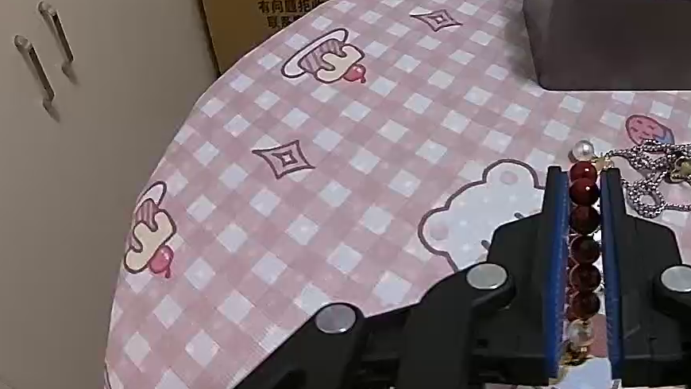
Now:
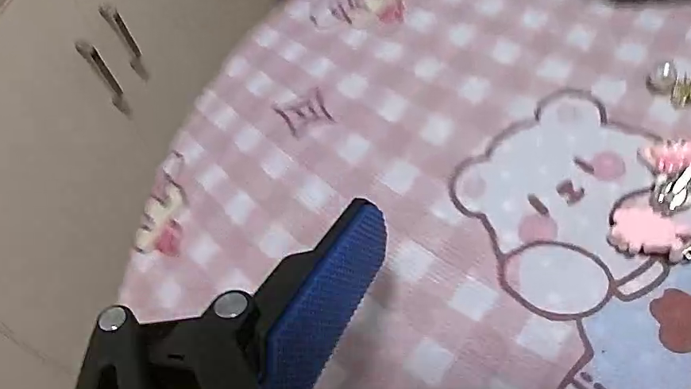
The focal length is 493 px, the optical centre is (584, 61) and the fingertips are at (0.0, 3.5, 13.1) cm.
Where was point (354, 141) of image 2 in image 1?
[334, 187]
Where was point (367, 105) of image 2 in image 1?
[341, 157]
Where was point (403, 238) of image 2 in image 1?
[384, 269]
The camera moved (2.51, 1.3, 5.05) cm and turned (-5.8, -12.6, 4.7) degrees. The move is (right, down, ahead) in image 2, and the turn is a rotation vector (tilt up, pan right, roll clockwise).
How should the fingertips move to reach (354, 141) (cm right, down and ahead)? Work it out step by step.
In image 1: (334, 187)
Lens distortion: too large to triangulate
Estimated depth ≈ 17.5 cm
Right of the camera ≈ -8.9 cm
Down from the camera ≈ 3.1 cm
From the fingertips = (right, down, depth) - fingertips = (-8.9, 3.1, 17.5) - (0.0, 3.5, 13.1) = (-8.9, -0.4, 4.4) cm
Would closing now pinch that exact spot? no
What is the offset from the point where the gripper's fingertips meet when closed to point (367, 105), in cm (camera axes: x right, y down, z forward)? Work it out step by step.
In image 1: (341, 157)
Lens distortion: too large to triangulate
Estimated depth ≈ 18.9 cm
Right of the camera ≈ -9.0 cm
Down from the camera ≈ 1.8 cm
From the fingertips = (right, down, depth) - fingertips = (-9.0, 1.8, 18.9) - (0.0, 3.5, 13.1) = (-9.0, -1.7, 5.8) cm
Would closing now pinch that exact spot? no
